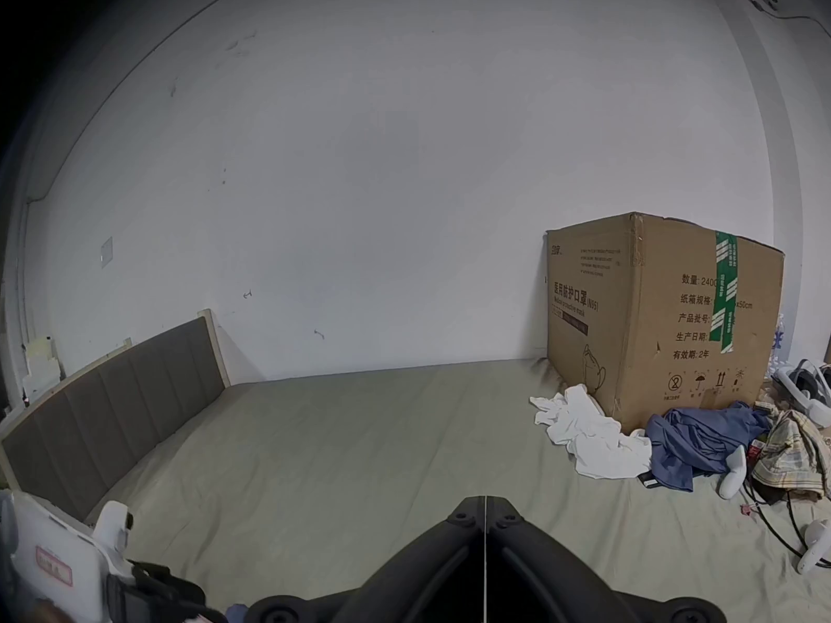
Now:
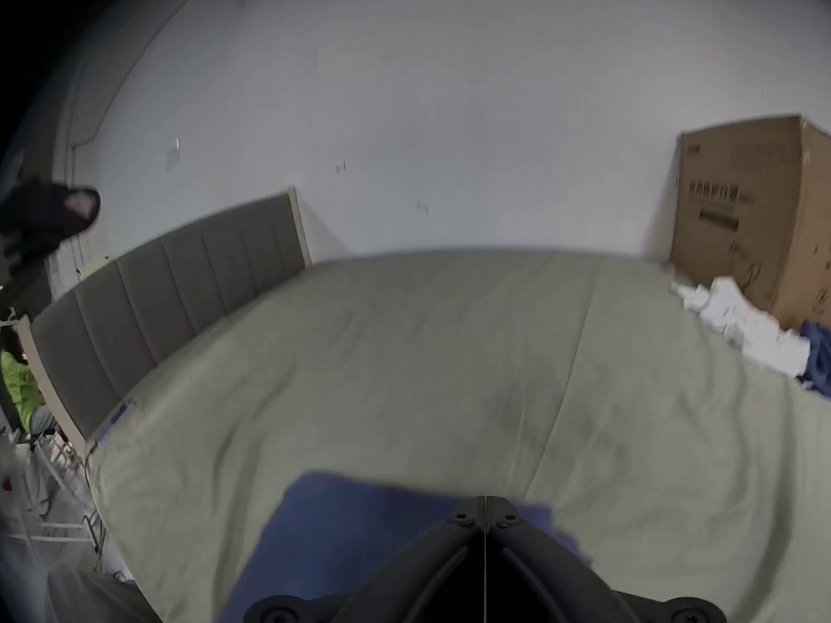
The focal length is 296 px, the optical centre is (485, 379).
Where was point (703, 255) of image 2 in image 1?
[568, 355]
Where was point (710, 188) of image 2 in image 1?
[568, 291]
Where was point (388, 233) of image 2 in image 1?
[293, 358]
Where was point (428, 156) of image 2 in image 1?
[320, 286]
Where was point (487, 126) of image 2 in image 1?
[368, 255]
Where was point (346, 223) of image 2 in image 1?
[257, 348]
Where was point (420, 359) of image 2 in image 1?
[303, 513]
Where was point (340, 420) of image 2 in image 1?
[253, 564]
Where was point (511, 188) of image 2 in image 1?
[393, 313]
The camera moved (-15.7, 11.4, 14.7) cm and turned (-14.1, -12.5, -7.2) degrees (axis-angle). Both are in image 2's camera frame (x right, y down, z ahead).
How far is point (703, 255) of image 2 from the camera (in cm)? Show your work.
Match in image 1: (568, 355)
Lens distortion: too large to triangulate
Estimated depth ~ 66.6 cm
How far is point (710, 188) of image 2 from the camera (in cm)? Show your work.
Match in image 1: (568, 291)
Lens distortion: too large to triangulate
Estimated depth ~ 55.5 cm
